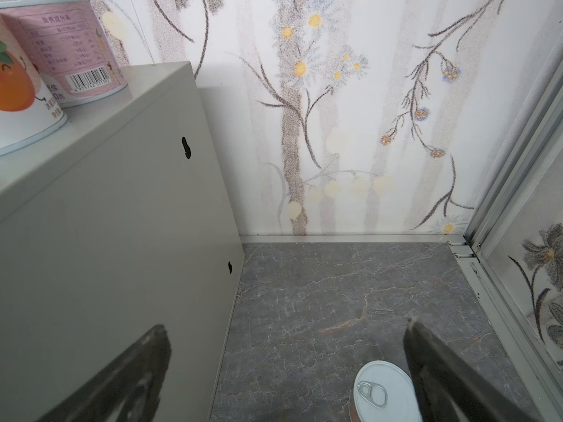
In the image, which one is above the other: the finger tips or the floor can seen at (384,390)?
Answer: the finger tips
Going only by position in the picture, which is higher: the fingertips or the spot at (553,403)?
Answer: the fingertips
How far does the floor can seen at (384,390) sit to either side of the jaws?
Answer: 4.6 inches right
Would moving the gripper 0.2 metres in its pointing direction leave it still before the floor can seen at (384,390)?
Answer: no
